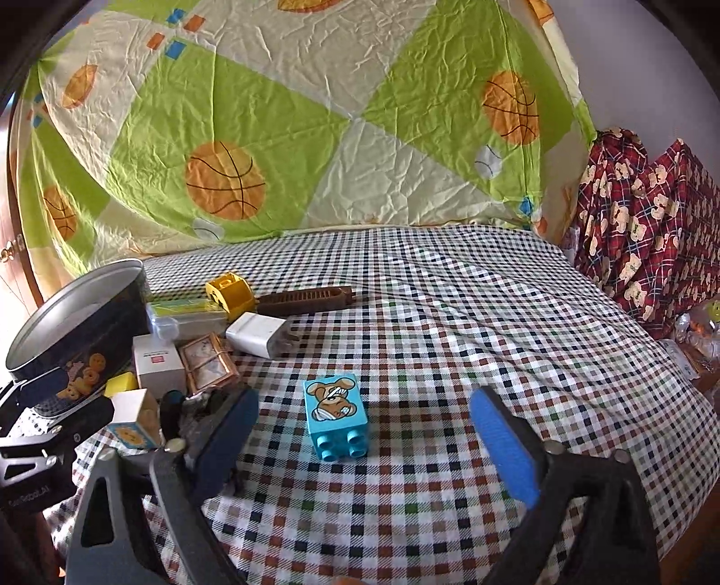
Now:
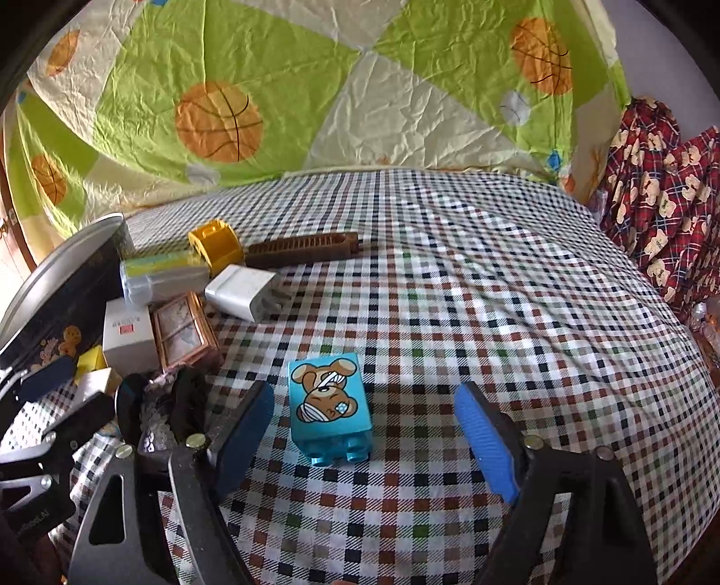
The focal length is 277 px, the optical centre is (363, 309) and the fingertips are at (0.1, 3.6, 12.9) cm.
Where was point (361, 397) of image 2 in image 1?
[359, 403]
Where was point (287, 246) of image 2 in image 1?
[292, 298]
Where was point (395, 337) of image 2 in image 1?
[384, 368]
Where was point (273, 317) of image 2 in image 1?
[285, 355]
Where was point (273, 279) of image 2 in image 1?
[284, 324]
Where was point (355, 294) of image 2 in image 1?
[351, 336]
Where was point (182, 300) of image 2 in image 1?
[205, 339]
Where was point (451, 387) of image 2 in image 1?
[430, 402]
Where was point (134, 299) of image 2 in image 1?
[162, 335]
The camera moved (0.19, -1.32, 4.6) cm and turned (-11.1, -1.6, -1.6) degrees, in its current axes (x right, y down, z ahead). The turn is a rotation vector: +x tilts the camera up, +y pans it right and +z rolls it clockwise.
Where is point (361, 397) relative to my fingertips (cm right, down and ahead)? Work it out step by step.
Same point in image 1: (359, 403)
Lens distortion: small
Corrected for the turn = (359, 403) rotated by (11.1, 1.6, 1.6) degrees = (365, 346)
Disparity in y = 346 - 397 = -51 px
Pixels from centre = 346 - 309 = 37 px
Depth = (focal length * move down - pixels from centre * move ahead) / disparity = (277 * (-1.32) - 37 * 4.6) / (-51) = (-365.64 - 170.2) / (-51) = -535.84 / (-51) = 10.5 cm
Right of the camera = (x - centre x) * depth / focal length = (361 - 363) * 10.5 / 277 = -0.1 cm
Down from the camera = (y - centre y) * depth / focal length = (397 - 309) * 10.5 / 277 = 3.3 cm
Offset = (right, down, depth) - fingertips = (-0.1, 3.3, 10.5) - (0.1, 3.6, 12.9) = (-0.2, -0.3, -2.4) cm
Would the fingertips close on that exact spot? yes
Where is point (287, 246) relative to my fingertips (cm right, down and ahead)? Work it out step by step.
Same point in image 1: (292, 298)
Lens distortion: too large to triangulate
Depth by eye ~ 22.8 cm
Right of the camera ~ -6.6 cm
Down from the camera ~ -5.5 cm
Offset = (right, down, depth) - fingertips = (-6.6, -5.5, 22.8) - (0.1, 3.6, 12.9) = (-6.7, -9.1, 9.9) cm
Would the fingertips close on that exact spot? no
